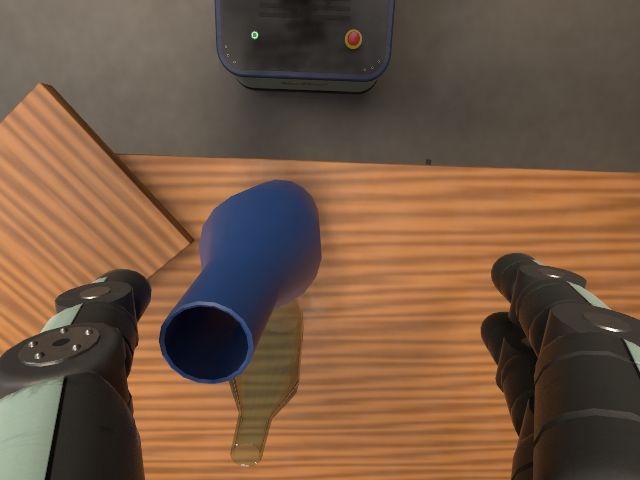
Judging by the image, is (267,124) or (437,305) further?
(267,124)

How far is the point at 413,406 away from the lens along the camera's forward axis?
0.490 metres

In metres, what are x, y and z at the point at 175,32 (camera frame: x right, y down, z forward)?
(-0.497, -0.713, 1.086)

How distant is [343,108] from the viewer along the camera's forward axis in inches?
45.41

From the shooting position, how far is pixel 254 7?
2.772ft

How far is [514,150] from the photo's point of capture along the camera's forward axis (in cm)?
119.7

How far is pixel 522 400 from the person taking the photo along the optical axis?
0.103m

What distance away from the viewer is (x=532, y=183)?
404 mm

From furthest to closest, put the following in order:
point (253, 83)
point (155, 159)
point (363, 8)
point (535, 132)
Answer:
point (535, 132) → point (253, 83) → point (363, 8) → point (155, 159)

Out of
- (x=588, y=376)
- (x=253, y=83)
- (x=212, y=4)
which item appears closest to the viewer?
(x=588, y=376)

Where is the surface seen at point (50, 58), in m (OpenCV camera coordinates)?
(-0.941, -0.634, 1.103)

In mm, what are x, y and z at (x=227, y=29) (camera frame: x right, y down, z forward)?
(-251, -571, 858)

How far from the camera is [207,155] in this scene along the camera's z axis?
119.1cm

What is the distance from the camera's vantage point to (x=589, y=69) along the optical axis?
1128mm

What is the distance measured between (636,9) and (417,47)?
0.751 meters

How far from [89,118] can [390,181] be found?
1253 mm

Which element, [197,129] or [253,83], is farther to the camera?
[197,129]

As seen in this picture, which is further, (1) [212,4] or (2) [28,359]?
(1) [212,4]

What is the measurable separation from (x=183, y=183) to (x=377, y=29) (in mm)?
757

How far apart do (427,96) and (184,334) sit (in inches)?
48.73

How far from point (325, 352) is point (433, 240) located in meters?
0.223

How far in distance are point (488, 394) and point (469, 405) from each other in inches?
1.32

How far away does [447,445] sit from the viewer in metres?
0.510
